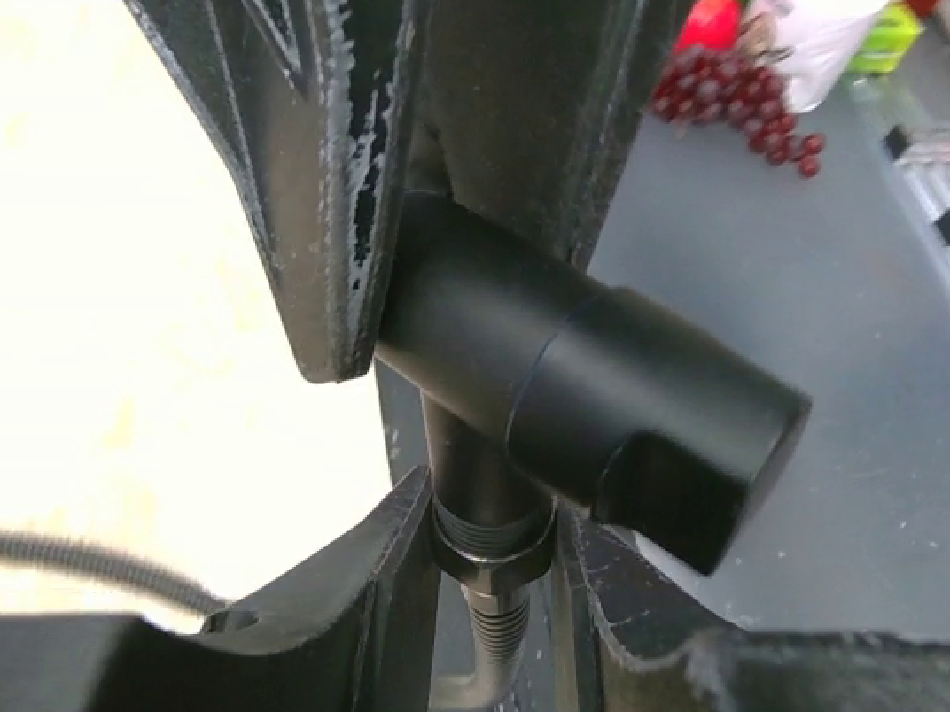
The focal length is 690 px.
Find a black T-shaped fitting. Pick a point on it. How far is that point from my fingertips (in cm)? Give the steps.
Where the fingertips would meet: at (495, 486), depth ≈ 14.8 cm
Black T-shaped fitting: at (607, 397), depth ≈ 7.5 cm
Forward = object depth − fingertip depth = 7.5 − 14.8 = -7.3 cm
Right of the fingertips ≈ 1.6 cm
Down from the fingertips ≈ -2.2 cm
Distance = √(forward² + right² + down²) = √((-7.3)² + 1.6² + (-2.2)²) = 7.8 cm
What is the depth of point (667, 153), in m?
0.65
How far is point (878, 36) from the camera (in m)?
0.73
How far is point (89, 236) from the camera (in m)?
0.49
